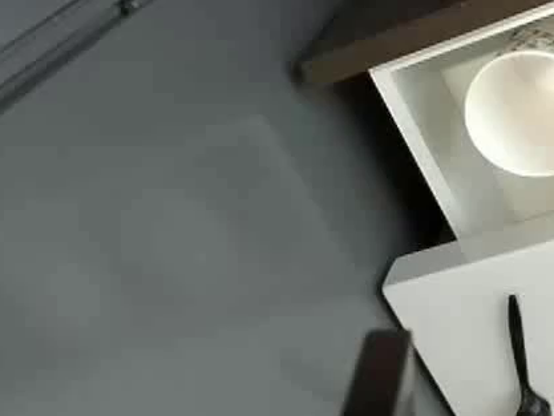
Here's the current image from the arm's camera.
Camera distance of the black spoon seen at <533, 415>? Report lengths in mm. 672 millimetres.
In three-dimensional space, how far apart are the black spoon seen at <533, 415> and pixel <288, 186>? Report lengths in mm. 240 millimetres.
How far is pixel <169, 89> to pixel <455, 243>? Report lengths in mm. 229 millimetres.
